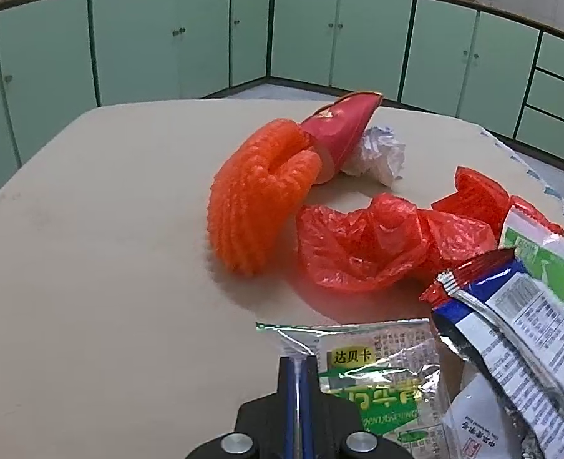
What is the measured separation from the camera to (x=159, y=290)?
0.203 metres

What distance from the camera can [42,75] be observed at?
3.855ft

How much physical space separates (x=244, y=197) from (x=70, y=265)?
126 mm

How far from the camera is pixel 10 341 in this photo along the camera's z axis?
165 millimetres

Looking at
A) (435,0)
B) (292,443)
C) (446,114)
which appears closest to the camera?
(292,443)

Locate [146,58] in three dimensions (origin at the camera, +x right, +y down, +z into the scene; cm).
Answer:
(-62.9, -81.0, 158.9)

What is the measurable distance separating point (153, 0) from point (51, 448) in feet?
6.044

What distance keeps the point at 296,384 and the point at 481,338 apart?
9.0 cm

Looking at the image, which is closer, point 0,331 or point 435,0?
point 0,331

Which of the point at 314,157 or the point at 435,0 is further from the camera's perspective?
the point at 435,0

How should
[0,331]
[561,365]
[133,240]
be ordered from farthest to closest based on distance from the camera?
[133,240], [0,331], [561,365]

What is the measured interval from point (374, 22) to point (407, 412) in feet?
7.555

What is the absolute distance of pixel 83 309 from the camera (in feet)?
0.617

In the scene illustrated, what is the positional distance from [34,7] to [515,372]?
1609mm

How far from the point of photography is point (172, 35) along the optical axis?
65.32 inches

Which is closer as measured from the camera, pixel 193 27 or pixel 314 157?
pixel 314 157

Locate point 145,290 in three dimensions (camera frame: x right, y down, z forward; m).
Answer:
(-0.077, 0.033, 0.204)

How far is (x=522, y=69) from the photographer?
163.6 cm

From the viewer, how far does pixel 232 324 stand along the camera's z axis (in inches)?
7.35

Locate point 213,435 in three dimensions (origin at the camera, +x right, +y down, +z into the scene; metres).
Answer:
(-0.029, 0.082, 0.137)

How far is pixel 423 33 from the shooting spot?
1.846 metres

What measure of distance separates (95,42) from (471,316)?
1669 mm

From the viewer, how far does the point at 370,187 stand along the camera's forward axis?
0.306 m
